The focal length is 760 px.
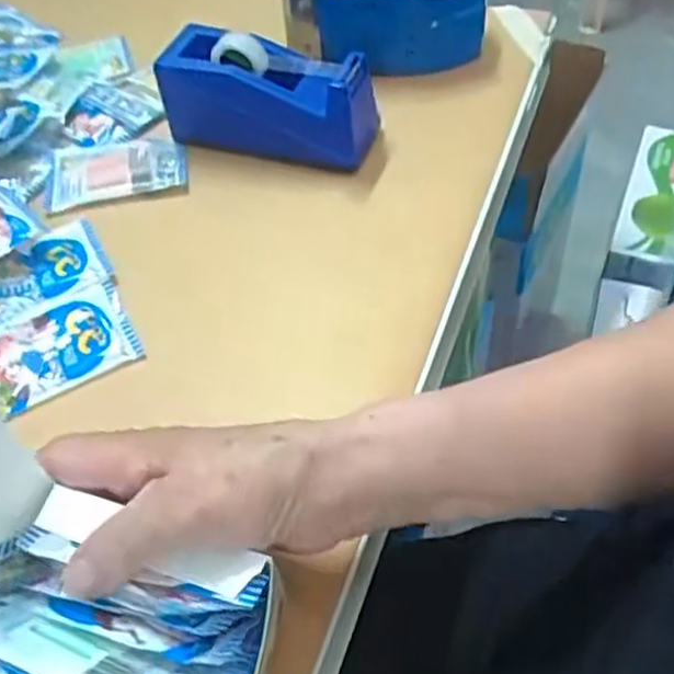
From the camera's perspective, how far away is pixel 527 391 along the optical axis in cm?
33.7

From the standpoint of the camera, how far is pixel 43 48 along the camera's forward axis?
0.651 m

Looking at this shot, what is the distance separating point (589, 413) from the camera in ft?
1.091

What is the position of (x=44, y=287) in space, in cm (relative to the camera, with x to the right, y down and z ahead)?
(-18.7, -3.2, 48.8)

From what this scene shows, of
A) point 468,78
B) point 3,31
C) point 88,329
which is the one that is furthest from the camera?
point 3,31

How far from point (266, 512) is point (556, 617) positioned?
19.1 cm

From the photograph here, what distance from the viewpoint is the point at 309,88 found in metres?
0.505

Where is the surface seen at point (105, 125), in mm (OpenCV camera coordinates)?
(-181, -165, 594)

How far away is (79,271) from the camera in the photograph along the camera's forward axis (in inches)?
19.51

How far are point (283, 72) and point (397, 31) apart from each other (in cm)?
12.7

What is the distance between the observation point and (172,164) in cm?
56.3

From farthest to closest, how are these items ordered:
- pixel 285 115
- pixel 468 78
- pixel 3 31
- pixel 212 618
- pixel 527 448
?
pixel 3 31 → pixel 468 78 → pixel 285 115 → pixel 527 448 → pixel 212 618

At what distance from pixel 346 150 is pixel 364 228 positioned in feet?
0.579

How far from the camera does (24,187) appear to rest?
1.778 feet

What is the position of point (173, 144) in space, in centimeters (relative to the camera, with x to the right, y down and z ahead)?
(-12.3, -14.5, 57.2)

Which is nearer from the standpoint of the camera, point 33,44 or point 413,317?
point 33,44

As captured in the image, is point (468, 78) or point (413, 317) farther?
point (413, 317)

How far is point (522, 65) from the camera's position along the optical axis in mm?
620

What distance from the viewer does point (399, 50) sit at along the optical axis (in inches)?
24.09

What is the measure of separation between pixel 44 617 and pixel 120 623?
28mm

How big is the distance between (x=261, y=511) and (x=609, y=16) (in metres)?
1.810

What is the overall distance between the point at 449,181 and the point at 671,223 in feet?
1.756

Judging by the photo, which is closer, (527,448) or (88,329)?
(527,448)
